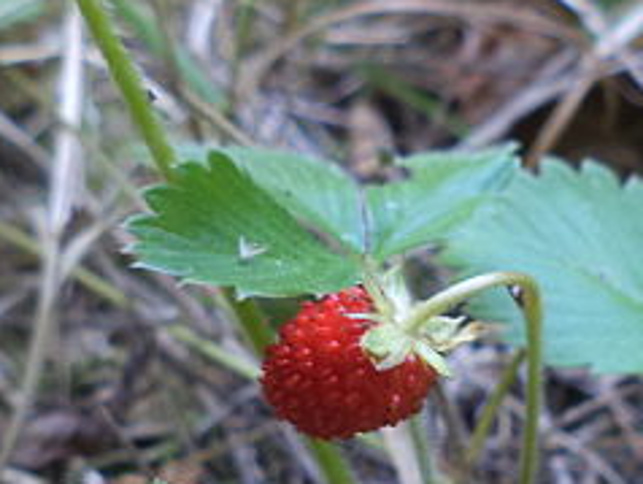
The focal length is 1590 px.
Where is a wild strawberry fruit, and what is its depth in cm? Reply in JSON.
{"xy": [341, 371], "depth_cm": 9.7}
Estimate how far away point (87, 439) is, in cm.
14.7
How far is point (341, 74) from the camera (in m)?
0.18
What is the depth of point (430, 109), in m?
0.18
